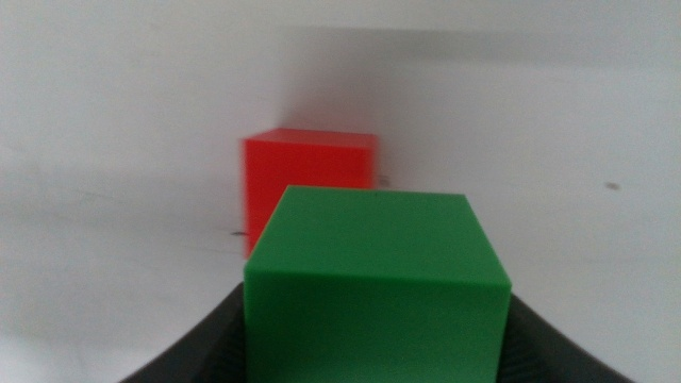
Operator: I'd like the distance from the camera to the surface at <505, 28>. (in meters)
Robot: Close to 0.212 m.
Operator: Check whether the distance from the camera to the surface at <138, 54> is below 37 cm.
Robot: Yes.
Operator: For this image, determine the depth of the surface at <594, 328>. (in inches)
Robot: I'd say 9.3 in.
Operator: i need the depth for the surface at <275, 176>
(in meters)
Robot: Close to 0.181 m.
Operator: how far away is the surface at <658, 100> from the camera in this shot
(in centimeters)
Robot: Somewhere near 21.1 cm.
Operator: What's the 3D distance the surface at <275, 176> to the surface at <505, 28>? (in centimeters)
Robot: Best guess: 12.2 cm.
